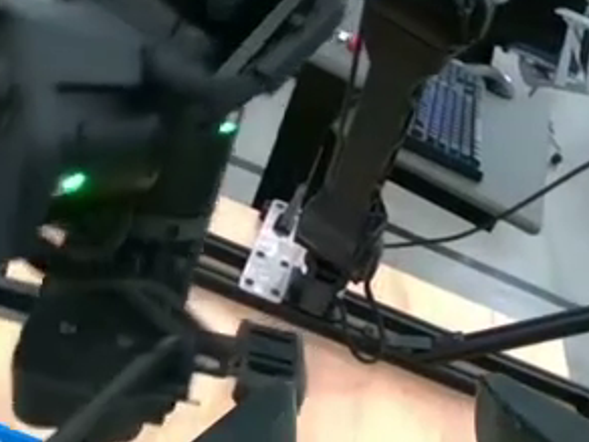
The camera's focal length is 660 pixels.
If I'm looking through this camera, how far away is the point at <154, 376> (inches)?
9.5
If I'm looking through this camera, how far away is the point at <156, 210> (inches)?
9.9
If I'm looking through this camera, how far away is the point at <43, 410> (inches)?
9.7
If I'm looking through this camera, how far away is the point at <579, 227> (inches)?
125.5
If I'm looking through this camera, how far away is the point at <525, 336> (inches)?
26.6
